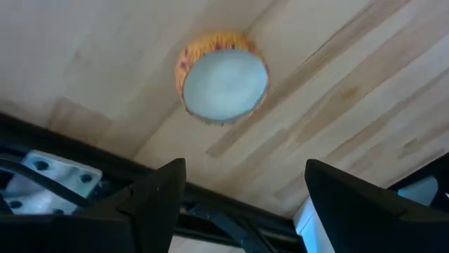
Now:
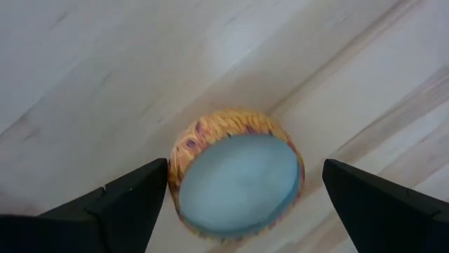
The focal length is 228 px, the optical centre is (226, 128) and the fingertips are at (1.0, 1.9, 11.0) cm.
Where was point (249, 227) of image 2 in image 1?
[240, 114]
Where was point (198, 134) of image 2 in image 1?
[187, 57]
